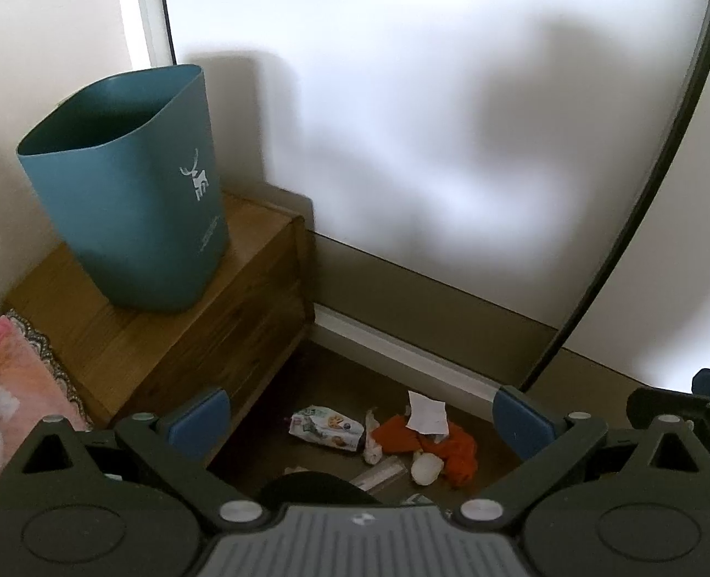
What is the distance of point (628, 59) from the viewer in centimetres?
36.3

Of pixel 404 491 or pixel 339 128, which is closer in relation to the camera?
pixel 339 128

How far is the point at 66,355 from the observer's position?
0.560 meters

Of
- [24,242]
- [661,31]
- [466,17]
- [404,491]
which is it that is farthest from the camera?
[404,491]

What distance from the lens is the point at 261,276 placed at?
75.7 cm

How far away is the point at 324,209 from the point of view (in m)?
0.813

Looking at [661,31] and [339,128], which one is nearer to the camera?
[661,31]

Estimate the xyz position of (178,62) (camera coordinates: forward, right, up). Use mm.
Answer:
(679, -353, 451)

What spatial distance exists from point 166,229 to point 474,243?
49.8 centimetres

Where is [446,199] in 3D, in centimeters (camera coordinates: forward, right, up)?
(66.3, 15.2, 14.7)

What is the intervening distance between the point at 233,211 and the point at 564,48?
0.631 metres

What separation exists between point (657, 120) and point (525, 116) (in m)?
0.189

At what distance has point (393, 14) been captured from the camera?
467mm

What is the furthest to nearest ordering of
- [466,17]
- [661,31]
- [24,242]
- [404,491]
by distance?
[404,491]
[24,242]
[466,17]
[661,31]

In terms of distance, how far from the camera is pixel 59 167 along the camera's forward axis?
1.196 feet

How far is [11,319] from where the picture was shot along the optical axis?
1.733 ft

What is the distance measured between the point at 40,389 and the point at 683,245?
0.995 m

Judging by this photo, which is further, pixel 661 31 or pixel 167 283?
pixel 167 283

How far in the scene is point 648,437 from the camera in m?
0.073

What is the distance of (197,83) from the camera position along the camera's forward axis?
446 mm

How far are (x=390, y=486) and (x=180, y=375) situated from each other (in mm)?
581

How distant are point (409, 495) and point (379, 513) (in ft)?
3.234

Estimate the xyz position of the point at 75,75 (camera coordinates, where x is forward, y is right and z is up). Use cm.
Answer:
(54.3, -50.9, 38.6)
